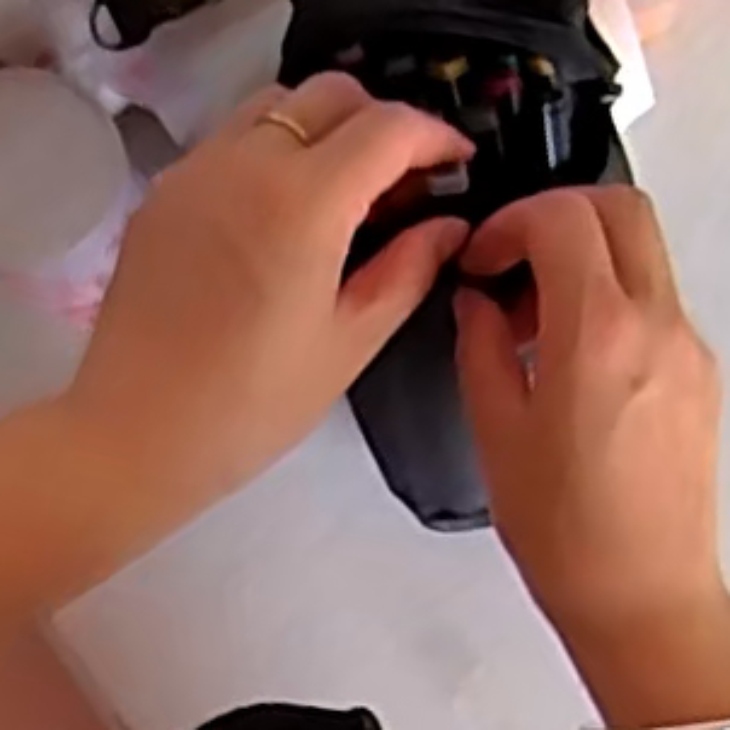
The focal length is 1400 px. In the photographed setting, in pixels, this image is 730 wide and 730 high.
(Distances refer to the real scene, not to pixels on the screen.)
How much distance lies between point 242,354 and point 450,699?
0.22m

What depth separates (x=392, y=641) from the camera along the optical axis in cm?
53.0

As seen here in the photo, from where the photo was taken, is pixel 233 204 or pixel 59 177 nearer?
pixel 233 204

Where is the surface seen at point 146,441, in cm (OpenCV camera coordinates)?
(-5.4, 1.9, 35.3)

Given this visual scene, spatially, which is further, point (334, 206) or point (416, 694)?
point (416, 694)

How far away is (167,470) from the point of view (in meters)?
0.36

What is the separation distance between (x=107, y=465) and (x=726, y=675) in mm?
166

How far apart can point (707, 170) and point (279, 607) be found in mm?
245

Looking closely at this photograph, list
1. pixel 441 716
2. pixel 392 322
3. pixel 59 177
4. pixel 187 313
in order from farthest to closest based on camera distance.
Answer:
1. pixel 441 716
2. pixel 59 177
3. pixel 392 322
4. pixel 187 313

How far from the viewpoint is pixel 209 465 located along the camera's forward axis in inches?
14.20

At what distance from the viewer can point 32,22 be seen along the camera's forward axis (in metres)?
0.46

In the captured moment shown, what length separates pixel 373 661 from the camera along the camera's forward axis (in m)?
0.53

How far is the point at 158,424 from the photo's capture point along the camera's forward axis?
353mm

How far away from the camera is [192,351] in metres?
0.35

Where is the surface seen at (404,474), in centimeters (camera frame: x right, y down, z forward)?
(1.4, 4.0, 50.5)

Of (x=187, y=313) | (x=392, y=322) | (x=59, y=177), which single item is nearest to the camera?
(x=187, y=313)

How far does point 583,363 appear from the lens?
14.41 inches

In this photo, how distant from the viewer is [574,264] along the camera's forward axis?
1.245ft

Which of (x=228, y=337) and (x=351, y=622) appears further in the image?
(x=351, y=622)

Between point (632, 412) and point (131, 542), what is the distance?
0.438ft

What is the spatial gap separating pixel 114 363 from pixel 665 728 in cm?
17.1

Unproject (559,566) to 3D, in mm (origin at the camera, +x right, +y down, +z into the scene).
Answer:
(52, 54, 371)

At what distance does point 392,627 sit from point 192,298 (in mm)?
217
